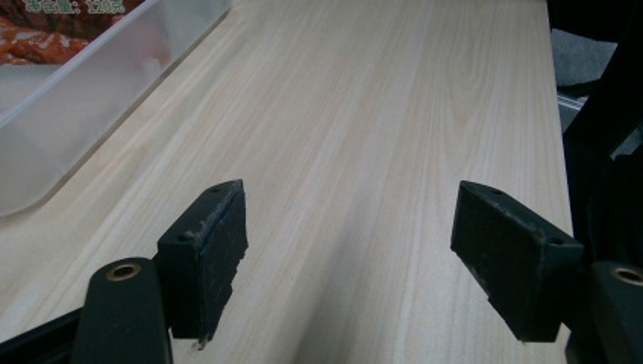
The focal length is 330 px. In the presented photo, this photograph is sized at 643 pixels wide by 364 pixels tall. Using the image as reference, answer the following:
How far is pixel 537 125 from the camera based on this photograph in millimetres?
224

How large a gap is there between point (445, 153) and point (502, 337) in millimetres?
103

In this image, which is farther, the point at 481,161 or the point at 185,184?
the point at 481,161

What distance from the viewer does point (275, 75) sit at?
22.1cm

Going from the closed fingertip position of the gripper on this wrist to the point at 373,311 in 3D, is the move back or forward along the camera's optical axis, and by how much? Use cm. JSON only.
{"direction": "forward", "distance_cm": 3.2}

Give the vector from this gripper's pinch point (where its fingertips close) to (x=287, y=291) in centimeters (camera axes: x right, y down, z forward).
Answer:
(-2.5, 4.1, 3.2)

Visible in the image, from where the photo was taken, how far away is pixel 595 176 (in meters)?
0.284

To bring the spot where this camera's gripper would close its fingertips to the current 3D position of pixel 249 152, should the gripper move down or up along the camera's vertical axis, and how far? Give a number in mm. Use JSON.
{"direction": "up", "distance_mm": 24}

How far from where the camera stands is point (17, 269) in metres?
0.138

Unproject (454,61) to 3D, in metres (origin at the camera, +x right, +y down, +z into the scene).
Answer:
(0.102, -0.093, 0.253)

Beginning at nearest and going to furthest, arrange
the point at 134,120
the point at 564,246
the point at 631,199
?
the point at 564,246
the point at 134,120
the point at 631,199

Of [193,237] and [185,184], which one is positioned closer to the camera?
[193,237]

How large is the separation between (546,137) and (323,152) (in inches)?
6.03

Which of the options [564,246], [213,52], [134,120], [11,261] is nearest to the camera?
[564,246]

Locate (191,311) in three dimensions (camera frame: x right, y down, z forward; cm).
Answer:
(-2.7, 2.7, 6.9)

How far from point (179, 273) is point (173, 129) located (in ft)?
0.460

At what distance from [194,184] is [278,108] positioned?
0.070 m

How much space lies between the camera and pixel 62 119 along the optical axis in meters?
0.141

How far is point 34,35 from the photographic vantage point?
0.630 ft

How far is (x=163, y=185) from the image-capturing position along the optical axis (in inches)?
6.56

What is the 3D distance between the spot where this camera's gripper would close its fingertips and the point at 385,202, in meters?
0.068

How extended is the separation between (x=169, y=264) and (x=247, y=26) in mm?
225

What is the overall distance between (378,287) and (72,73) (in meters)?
0.161

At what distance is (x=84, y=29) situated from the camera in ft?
0.630

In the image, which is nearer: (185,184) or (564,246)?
(564,246)

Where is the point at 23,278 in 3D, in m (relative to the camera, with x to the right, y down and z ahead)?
(-0.124, 0.040, 0.136)

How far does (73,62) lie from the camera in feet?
0.447
